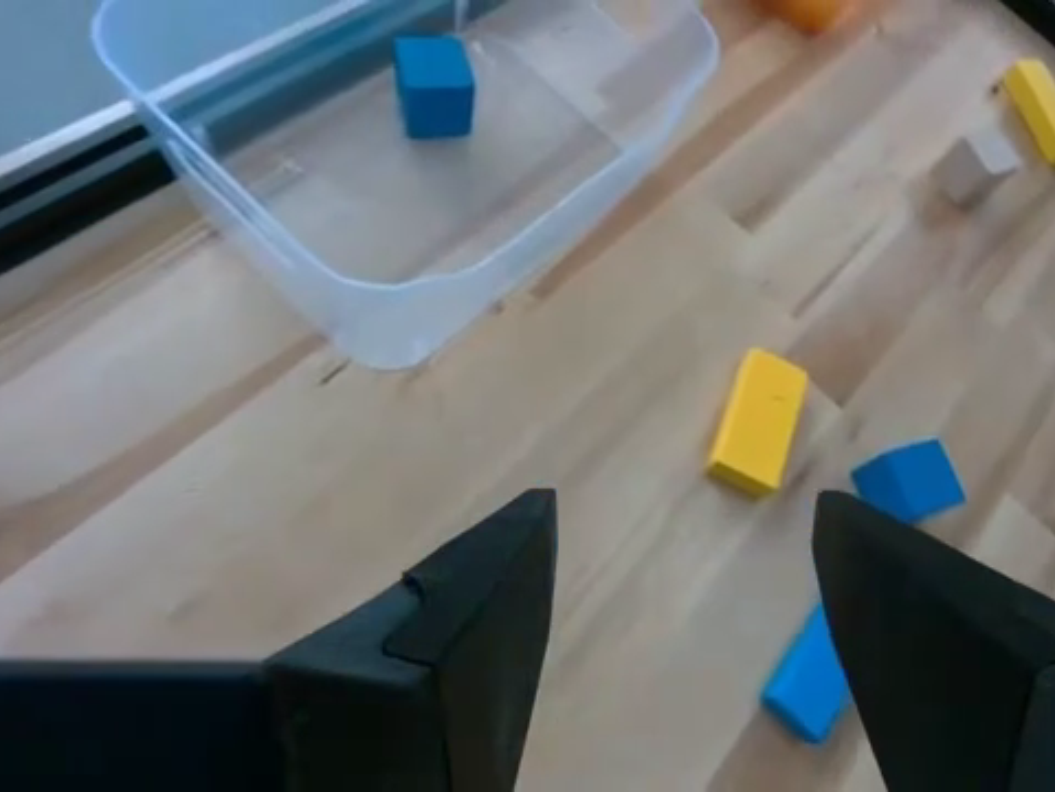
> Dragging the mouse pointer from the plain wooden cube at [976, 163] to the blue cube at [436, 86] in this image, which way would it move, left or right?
left
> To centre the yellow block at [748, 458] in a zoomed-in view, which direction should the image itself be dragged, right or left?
left
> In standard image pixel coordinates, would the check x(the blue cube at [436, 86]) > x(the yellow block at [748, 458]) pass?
no
